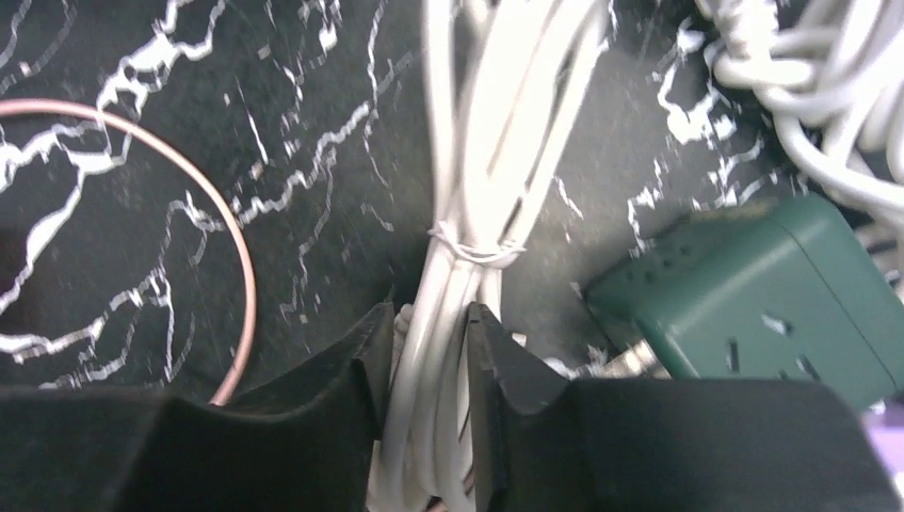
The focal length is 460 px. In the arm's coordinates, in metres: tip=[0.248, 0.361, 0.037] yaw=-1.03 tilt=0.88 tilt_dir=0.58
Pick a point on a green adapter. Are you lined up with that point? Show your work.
Green adapter: pixel (762, 303)
Going straight down, the gripper lands at: (428, 315)
Offset right in the image ≈ 0.084 m
Offset up in the image ≈ 0.006 m
Image right, in the arm's axes = (cos(yaw), sin(yaw)) = (cos(-1.03), sin(-1.03)) = (0.515, -0.857)
Image up, in the arm's axes = (-sin(yaw), cos(yaw)) = (0.857, 0.515)
Move = offset right × image right + offset up × image up = 0.084 × (0.515, -0.857) + 0.006 × (0.857, 0.515) = (0.048, -0.069) m
Target = tip + move = (0.248, 0.361) + (0.048, -0.069) = (0.296, 0.292) m
Length of the move = √(0.048² + (-0.069)²) = 0.084 m
Lined up (within 0.02 m)? 0.084 ≥ 0.02, so no
